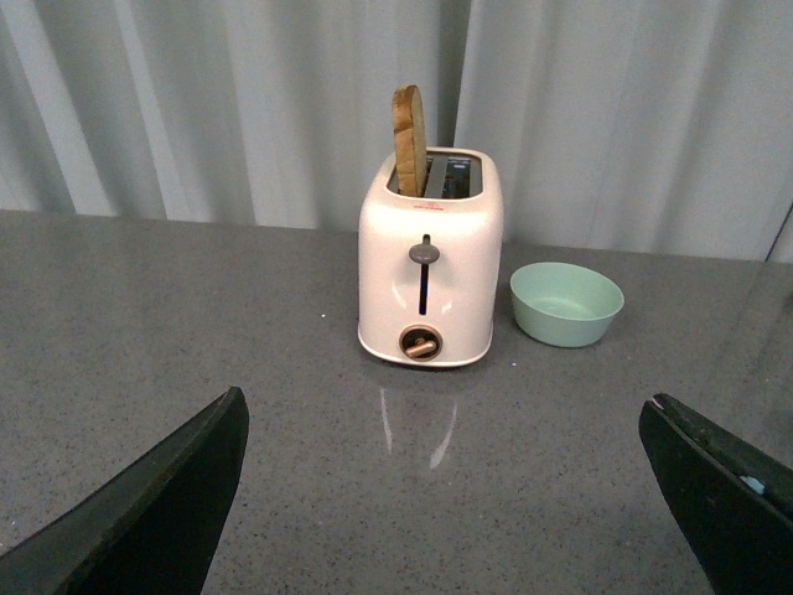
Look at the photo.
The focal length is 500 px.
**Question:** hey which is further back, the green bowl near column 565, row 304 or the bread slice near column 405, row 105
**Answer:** green bowl

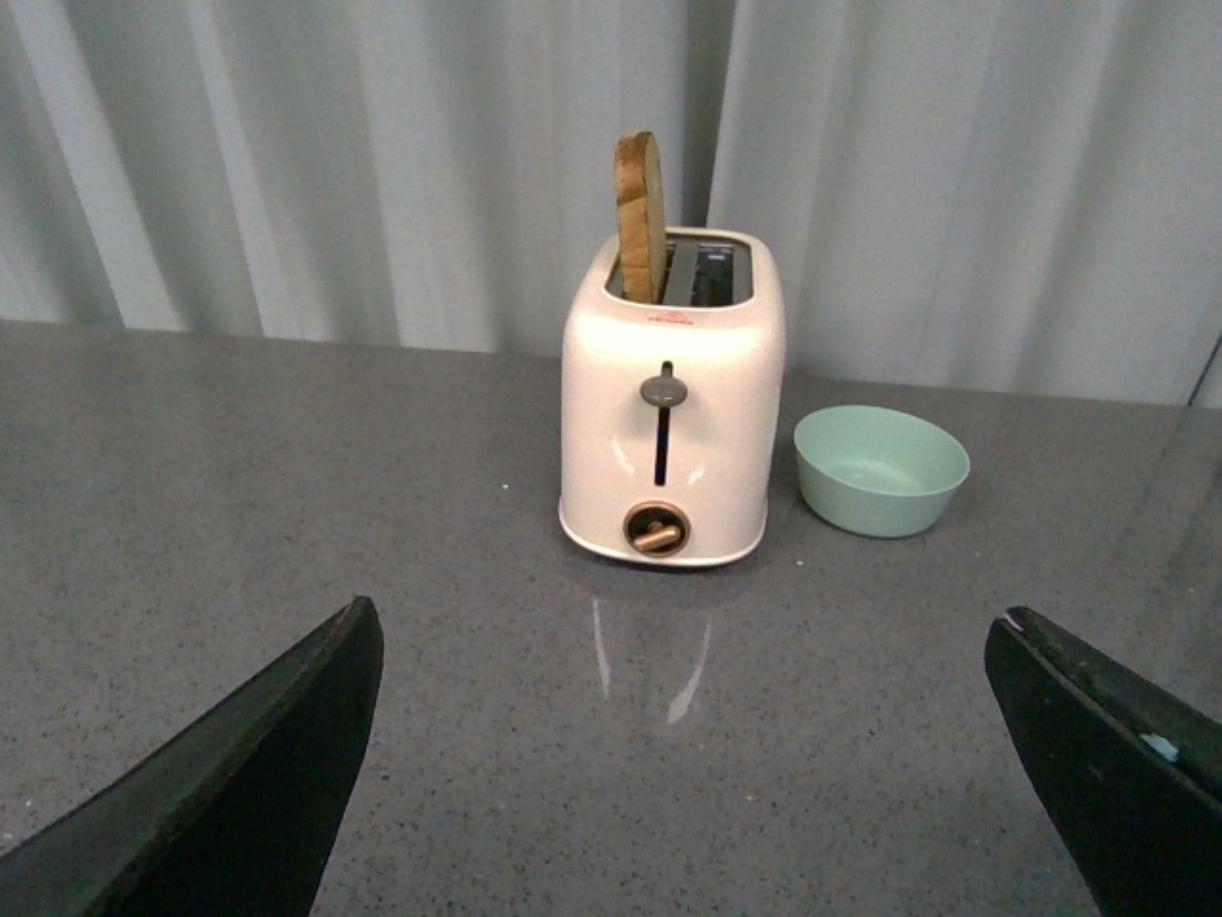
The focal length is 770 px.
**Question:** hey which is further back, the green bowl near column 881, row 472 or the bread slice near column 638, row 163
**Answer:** green bowl

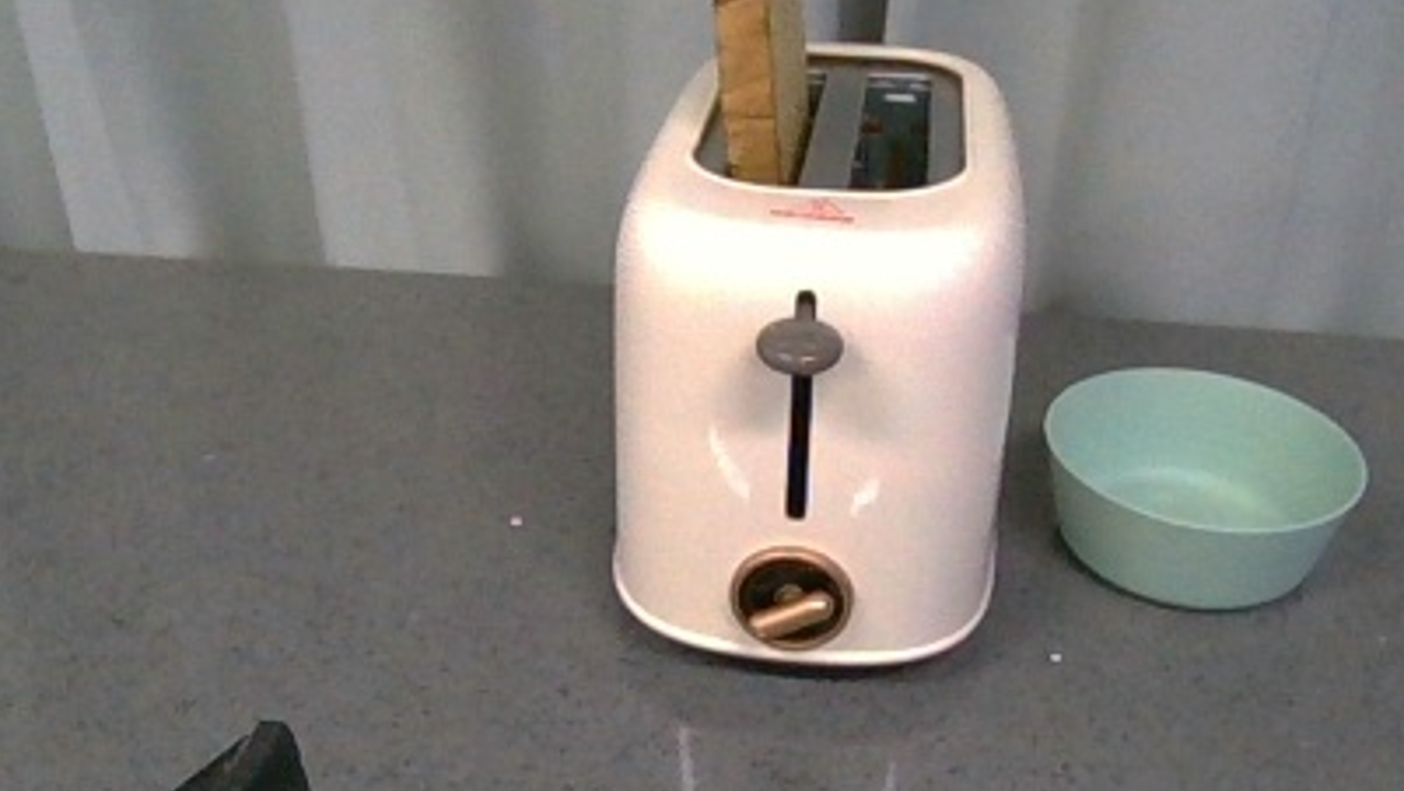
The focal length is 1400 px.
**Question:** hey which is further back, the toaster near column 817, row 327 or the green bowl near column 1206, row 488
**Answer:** green bowl

